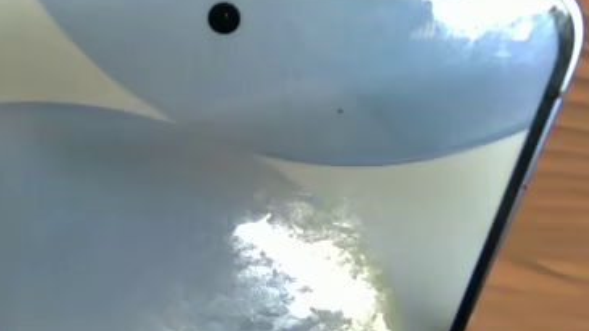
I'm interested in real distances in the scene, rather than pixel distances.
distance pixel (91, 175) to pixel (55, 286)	2.0 cm.
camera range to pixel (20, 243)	6.3 cm.
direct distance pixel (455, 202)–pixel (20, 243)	5.5 cm.
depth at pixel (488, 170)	6.6 cm.
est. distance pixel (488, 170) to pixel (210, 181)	3.3 cm.
